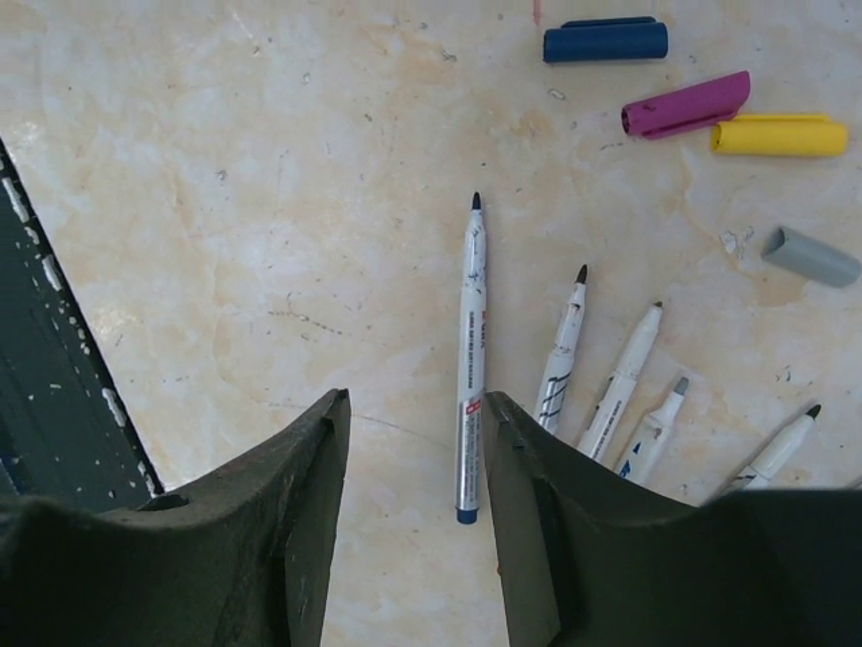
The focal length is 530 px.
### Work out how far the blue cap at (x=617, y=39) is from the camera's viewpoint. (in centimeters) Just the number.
18.1

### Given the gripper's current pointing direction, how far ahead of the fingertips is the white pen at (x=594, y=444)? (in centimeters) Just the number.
1.8

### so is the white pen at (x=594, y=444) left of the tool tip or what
no

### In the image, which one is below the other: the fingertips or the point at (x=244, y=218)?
the fingertips

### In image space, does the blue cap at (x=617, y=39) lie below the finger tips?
no

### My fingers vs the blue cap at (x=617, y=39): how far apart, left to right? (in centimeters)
6.9 to the right

